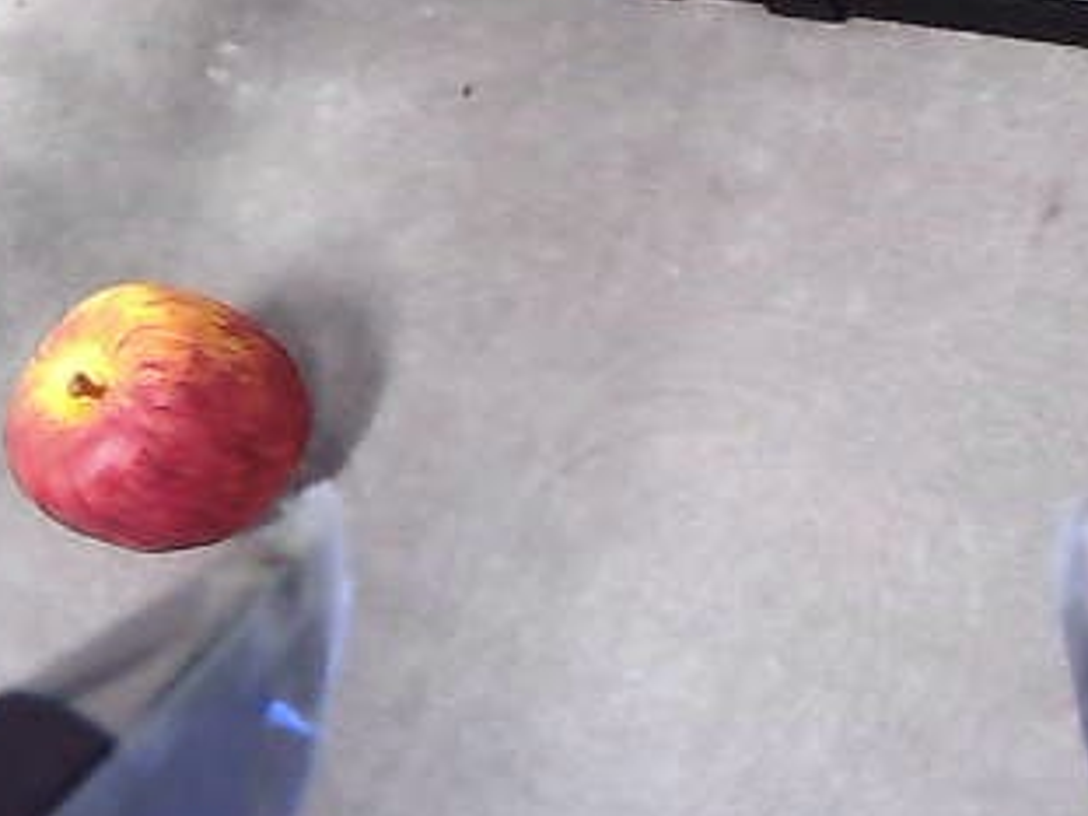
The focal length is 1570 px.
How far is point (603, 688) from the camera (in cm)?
39.9
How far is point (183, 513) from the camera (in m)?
0.427
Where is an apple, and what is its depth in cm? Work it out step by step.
Pixel: (162, 411)
Edge pixels: (33, 358), (284, 483)
Apparent size = √((284 - 33)² + (483 - 358)²) = 280 px
Physical size ≈ 7.5 cm
Distance from the camera = focal length · physical size / apparent size = 1570 · 7.5 / 280 = 42.1 cm
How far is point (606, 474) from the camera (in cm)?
42.0
